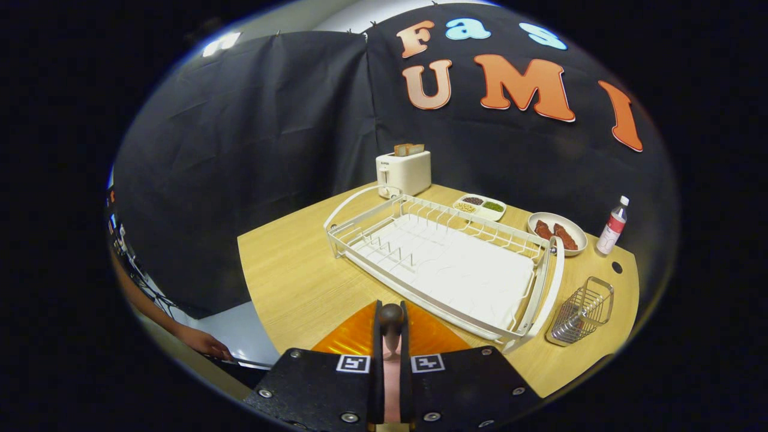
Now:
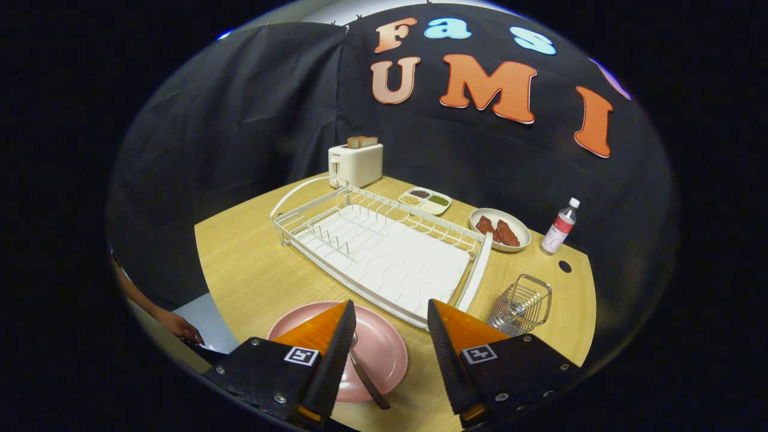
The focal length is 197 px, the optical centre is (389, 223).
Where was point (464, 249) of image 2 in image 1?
[529, 256]
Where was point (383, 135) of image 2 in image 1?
[426, 142]
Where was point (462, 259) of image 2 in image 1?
[527, 266]
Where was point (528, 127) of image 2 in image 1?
[570, 125]
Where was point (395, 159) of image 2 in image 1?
[442, 166]
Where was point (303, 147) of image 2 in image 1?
[345, 158]
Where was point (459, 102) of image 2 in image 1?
[500, 103]
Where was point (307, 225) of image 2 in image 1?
[362, 236]
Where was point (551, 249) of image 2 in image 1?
[605, 251]
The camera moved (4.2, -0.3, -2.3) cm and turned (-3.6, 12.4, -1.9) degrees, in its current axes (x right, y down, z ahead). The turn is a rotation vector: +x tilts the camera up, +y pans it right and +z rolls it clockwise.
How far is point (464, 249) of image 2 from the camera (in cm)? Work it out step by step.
Same point in image 1: (529, 256)
Lens distortion: too large to triangulate
Estimated depth: about 41.1 cm
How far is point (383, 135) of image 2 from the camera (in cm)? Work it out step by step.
Same point in image 1: (426, 142)
Lens distortion: too large to triangulate
Estimated depth: about 85.6 cm
